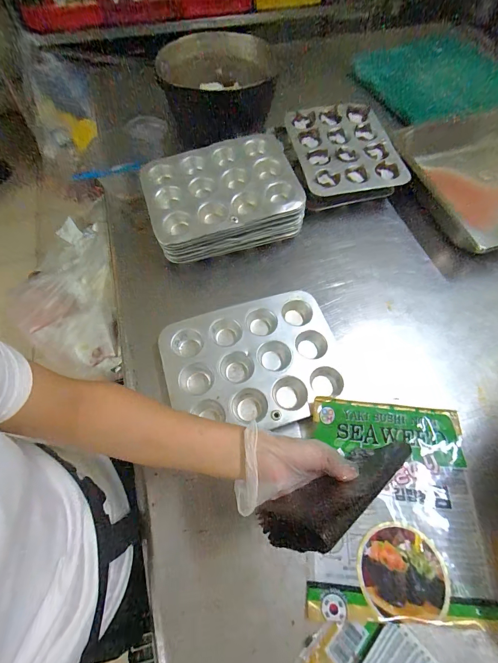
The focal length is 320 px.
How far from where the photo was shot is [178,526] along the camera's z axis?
1.212 ft

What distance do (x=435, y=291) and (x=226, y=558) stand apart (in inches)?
19.15

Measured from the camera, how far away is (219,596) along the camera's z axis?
341 millimetres

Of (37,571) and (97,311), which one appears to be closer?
(37,571)

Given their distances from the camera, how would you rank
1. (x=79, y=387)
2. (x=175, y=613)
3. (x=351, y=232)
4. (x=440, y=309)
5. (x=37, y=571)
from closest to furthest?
(x=37, y=571) → (x=79, y=387) → (x=175, y=613) → (x=440, y=309) → (x=351, y=232)

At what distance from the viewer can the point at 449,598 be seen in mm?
334

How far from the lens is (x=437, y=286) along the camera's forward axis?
526mm

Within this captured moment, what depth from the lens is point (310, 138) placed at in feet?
2.019

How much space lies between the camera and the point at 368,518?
0.374 metres

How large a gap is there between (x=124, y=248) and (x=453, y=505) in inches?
42.56

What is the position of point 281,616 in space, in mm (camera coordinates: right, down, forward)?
(34, 298, 333)

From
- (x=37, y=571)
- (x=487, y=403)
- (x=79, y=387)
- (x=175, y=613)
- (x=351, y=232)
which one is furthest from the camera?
(x=351, y=232)

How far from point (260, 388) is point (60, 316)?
102.8 centimetres

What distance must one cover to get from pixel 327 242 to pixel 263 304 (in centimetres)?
18.4

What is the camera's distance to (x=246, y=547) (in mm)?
362

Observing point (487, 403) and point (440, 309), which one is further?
point (440, 309)

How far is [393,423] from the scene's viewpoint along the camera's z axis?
0.418 metres

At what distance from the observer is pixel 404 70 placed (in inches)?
25.25

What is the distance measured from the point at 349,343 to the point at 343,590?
0.999 feet

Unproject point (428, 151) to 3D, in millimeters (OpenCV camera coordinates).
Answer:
(380, -382, 676)

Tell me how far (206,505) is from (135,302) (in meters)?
0.947

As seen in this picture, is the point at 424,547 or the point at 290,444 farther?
the point at 424,547

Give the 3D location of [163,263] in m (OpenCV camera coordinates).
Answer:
(-0.302, -0.242, 1.128)
